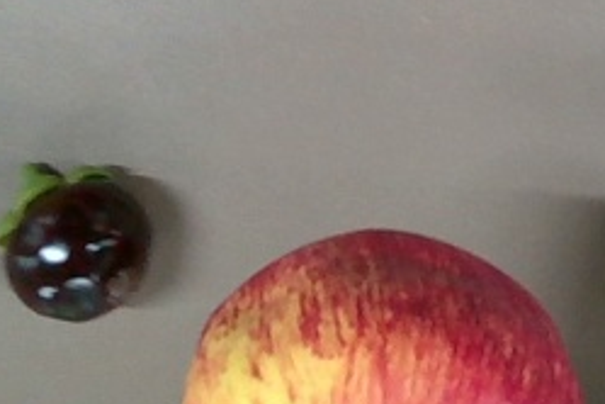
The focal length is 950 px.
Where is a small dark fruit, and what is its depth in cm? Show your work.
Position in the image: (76, 244)
Edge pixels: (59, 320), (88, 174)
Size in pixels = √((88 − 59)² + (320 − 174)²) = 149 px
True size ≈ 6.1 cm
Distance from the camera = focal length × true size / size in pixels = 950 × 6.1 / 149 = 38.9 cm
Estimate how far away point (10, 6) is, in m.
0.413
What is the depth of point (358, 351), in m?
0.138
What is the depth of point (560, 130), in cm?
43.2
